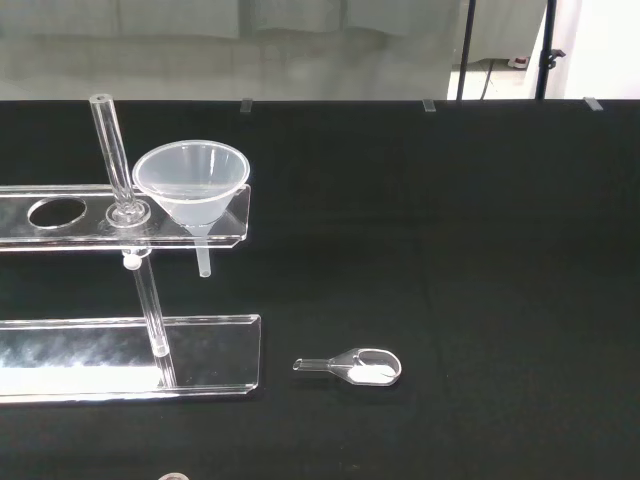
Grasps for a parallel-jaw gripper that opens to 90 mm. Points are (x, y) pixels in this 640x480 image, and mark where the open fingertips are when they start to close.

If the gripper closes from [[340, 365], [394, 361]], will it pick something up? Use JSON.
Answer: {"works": false, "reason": "too_narrow"}

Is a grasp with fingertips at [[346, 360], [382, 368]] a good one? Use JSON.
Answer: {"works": false, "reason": "too_narrow"}

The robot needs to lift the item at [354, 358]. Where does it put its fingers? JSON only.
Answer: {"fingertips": [[365, 385], [370, 342]]}

